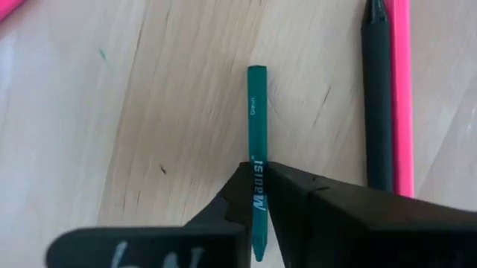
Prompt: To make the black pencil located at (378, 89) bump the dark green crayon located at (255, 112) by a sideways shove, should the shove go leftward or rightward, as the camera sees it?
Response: leftward

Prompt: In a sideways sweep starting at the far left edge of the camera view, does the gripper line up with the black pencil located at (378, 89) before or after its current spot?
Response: after

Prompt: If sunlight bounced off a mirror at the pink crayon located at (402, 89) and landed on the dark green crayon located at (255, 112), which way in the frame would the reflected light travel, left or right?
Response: left

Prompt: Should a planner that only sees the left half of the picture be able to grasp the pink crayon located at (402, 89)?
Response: no

